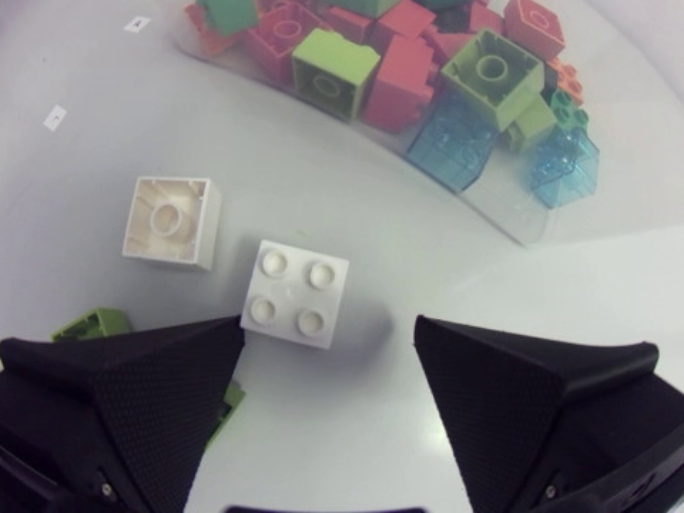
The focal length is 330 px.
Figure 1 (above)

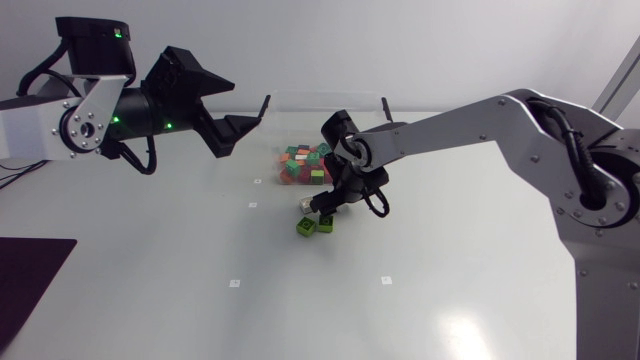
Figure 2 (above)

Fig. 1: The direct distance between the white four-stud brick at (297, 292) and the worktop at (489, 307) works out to eighty-six millimetres.
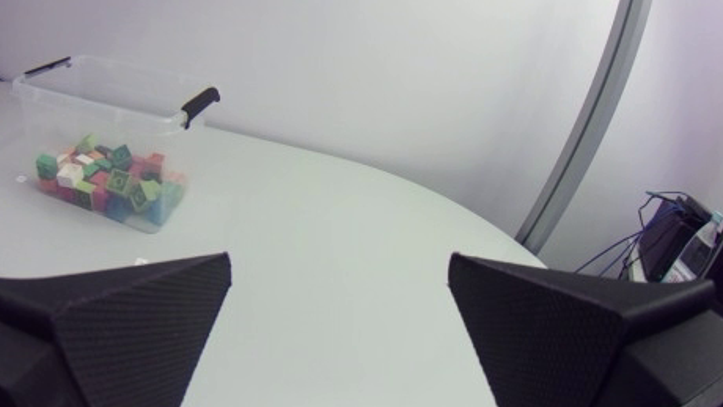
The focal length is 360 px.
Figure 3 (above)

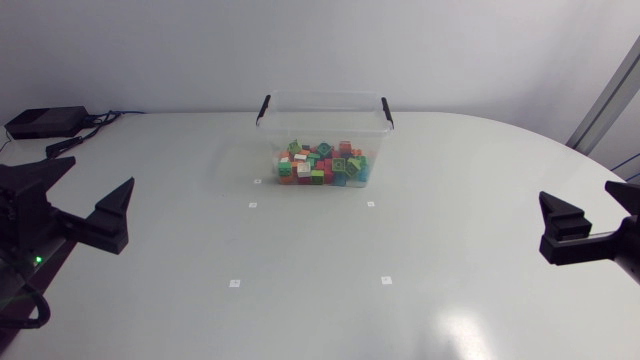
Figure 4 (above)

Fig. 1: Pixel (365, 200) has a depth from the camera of one hundred thirty-seven millimetres.
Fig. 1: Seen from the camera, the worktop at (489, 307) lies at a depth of one hundred thirty-four millimetres.
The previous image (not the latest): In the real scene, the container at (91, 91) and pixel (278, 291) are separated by four hundred forty-eight millimetres, point to point.
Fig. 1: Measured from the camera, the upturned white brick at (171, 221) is one hundred six millimetres away.
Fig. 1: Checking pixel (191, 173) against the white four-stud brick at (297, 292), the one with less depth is the white four-stud brick at (297, 292).
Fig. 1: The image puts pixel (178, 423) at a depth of sixty-three millimetres.
